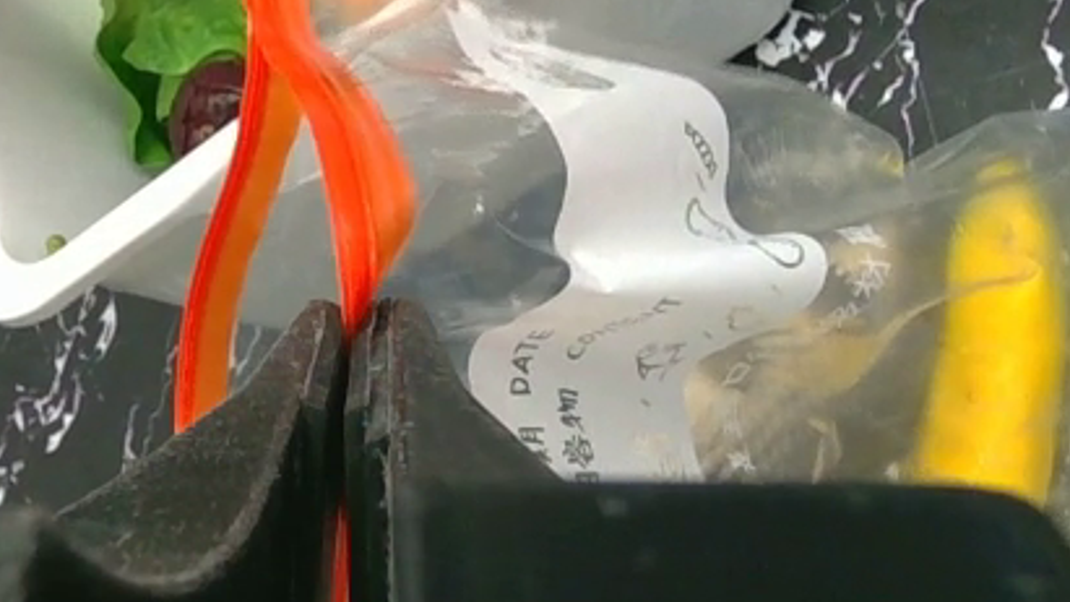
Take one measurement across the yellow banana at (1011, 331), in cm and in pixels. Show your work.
Actual size ≈ 3.3 cm
Edge pixels: (943, 320), (1066, 340)
Apparent size = √((1066 − 943)² + (340 − 320)²) = 125 px
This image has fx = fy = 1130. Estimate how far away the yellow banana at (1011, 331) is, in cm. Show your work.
Distance = focal length × actual size ÷ apparent size = 1130 × 3.3 ÷ 125 = 29.8 cm
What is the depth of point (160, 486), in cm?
8.3
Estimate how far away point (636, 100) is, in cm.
19.2
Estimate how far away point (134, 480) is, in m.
0.085
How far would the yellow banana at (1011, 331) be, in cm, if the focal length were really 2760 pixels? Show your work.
Distance = focal length × actual size ÷ apparent size = 2760 × 3.3 ÷ 125 = 72.9 cm
